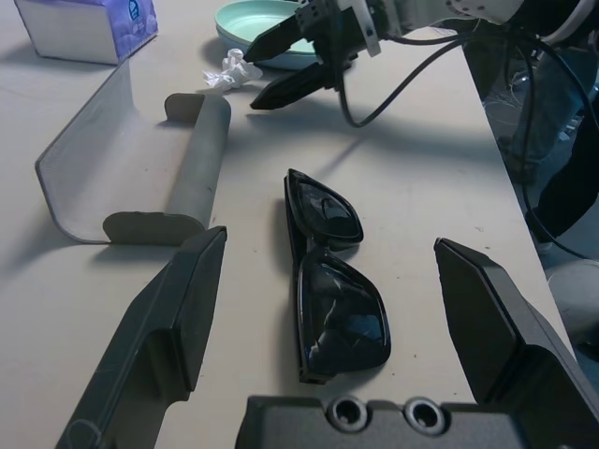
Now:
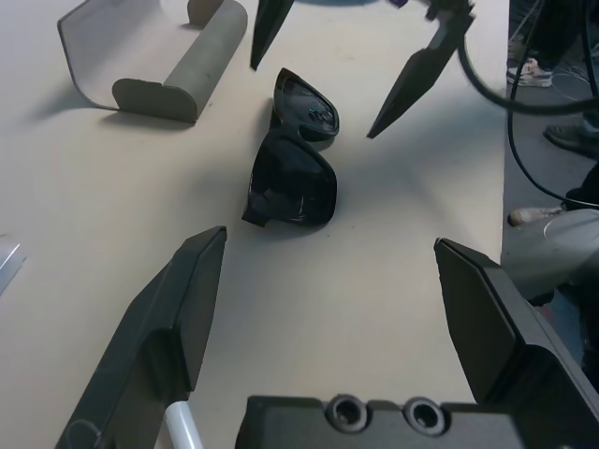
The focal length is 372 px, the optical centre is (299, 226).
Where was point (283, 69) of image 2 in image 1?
[290, 170]
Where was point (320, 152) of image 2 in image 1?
[350, 257]
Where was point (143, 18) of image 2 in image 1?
[120, 129]
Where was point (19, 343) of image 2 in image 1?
out of view
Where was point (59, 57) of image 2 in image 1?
[28, 186]
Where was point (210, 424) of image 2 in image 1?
out of view
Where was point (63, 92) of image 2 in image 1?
[38, 230]
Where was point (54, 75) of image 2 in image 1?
[24, 212]
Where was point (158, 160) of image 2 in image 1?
hidden
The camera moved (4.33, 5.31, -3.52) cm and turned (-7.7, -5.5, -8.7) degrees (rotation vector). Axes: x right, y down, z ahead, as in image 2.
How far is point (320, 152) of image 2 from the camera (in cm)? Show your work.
Same point in image 1: (350, 257)
Lens distortion: small
With the camera's turn undone = (350, 257) rotated by (7.7, 5.5, 8.7) degrees = (385, 217)
Disparity in x = 385 - 320 = 65 px
Pixels from centre = 385 - 299 = 86 px
Depth = (focal length * move right - pixels from centre * move ahead) / disparity = (372 * 4.33 - 86 * (-3.52)) / 65 = (1610.76 - (-302.72)) / 65 = 1913.48 / 65 = 29.4 cm
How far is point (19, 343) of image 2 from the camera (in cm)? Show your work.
Same point in image 1: out of view, so can't triangulate
Estimated depth ≈ 18.8 cm
